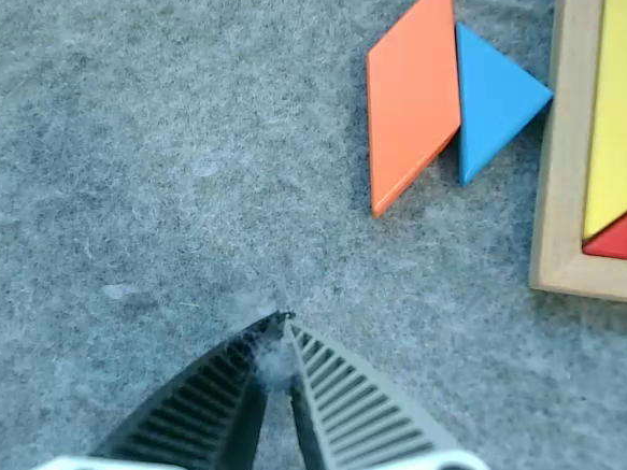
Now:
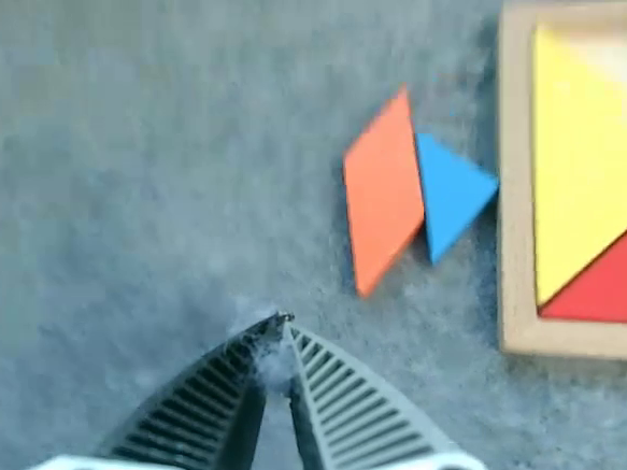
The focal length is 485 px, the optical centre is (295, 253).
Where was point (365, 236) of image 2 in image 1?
[386, 145]
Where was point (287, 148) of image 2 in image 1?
[299, 33]
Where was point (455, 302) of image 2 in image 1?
[483, 230]
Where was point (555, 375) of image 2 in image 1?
[588, 318]
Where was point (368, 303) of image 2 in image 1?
[381, 222]
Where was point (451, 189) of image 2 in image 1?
[495, 94]
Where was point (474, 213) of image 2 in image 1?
[518, 127]
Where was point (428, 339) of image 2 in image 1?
[447, 269]
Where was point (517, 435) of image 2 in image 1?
[537, 380]
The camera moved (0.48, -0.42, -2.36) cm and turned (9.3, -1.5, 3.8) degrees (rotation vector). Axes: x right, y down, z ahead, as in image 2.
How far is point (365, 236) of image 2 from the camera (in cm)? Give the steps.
In image 1: (386, 145)
Lens distortion: small
Without the rotation = (386, 145) rotated by (-9.3, 1.5, -3.8) degrees = (392, 219)
Parallax in x = 392 − 365 = 27 px
Pixels from centre = 392 − 295 = 97 px
Depth = (focal length × move right − pixels from centre × move ahead) / parallax = (485 × 0.48 − 97 × (-2.36)) / 27 = (232.8 − (-228.92)) / 27 = 461.72 / 27 = 17.1 cm
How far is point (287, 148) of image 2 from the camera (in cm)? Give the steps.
In image 1: (299, 33)
Lens distortion: small
Without the rotation = (299, 33) rotated by (-9.3, 1.5, -3.8) degrees = (300, 122)
Parallax in y = 122 − 148 = -26 px
Pixels from centre = 122 − 253 = -131 px
Depth = (focal length × move down − pixels from centre × move ahead) / parallax = (485 × (-0.42) − (-131) × (-2.36)) / (-26) = (-203.7 − 309.16) / (-26) = -512.86 / (-26) = 19.7 cm
